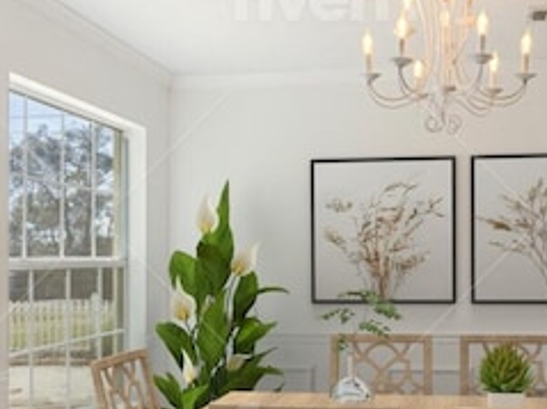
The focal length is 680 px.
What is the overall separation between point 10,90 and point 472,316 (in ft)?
8.31

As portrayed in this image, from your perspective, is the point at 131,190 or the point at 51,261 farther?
the point at 131,190

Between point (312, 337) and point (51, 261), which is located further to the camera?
point (312, 337)

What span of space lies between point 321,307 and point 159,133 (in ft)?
4.60

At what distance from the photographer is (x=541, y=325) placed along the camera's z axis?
11.9 feet

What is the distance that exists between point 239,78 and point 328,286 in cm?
137

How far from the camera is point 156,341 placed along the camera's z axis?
412 centimetres

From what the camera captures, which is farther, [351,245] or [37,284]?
[351,245]

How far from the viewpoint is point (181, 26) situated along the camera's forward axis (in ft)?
11.4

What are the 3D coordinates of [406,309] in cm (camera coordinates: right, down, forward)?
(78, 61, 387)

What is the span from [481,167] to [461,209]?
26 centimetres

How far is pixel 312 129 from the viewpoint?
414 cm

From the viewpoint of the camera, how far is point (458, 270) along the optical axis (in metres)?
3.78

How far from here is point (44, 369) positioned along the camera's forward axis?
10.7 feet

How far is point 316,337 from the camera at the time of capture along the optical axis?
4.01 meters

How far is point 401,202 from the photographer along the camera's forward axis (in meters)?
3.90

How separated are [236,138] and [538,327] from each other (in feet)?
6.92

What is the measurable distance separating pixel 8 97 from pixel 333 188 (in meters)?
1.77

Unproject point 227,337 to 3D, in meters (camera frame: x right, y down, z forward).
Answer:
(-0.22, 0.70, 3.60)

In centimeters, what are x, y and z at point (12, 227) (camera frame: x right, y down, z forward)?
(-107, 11, 314)

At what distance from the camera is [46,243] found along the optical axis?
3.36 metres
